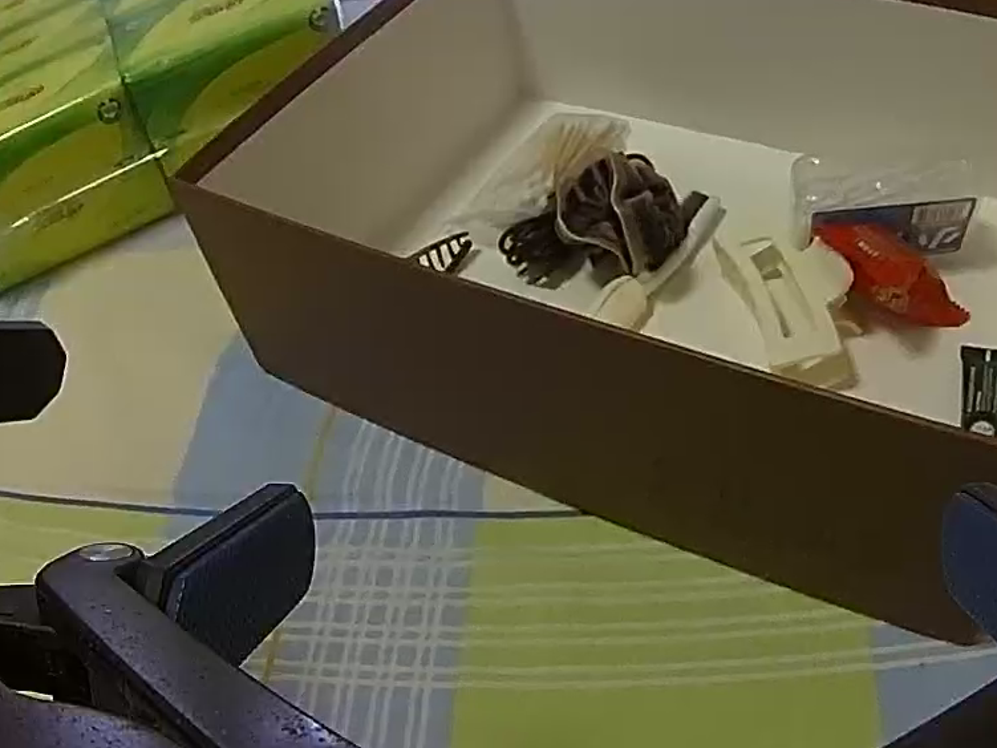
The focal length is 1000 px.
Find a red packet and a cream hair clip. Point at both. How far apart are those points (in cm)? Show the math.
Red packet: pixel (888, 279), depth ~ 39.7 cm
Cream hair clip: pixel (789, 312), depth ~ 42.1 cm
Difference in the image plane ~ 4.0 cm
Depth difference = 42.1 - 39.7 = 2.4 cm
Distance = sqrt(difference in the image plane**2 + depth difference**2) = sqrt(4.0**2 + 2.4**2) = 4.7 cm
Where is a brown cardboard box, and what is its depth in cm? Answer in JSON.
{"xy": [623, 412], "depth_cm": 31.5}
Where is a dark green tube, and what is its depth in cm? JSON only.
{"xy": [988, 385], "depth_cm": 38.7}
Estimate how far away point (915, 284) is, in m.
0.41
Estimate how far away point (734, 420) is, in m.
0.29
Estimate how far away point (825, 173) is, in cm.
43.4
